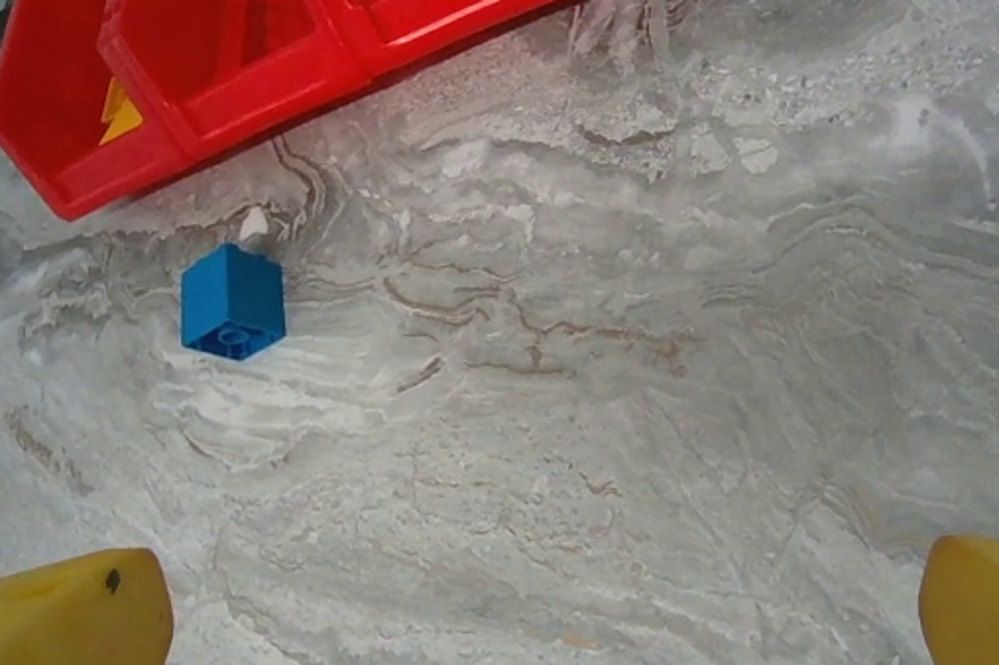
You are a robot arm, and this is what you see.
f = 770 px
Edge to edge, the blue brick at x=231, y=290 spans 4 centimeters.
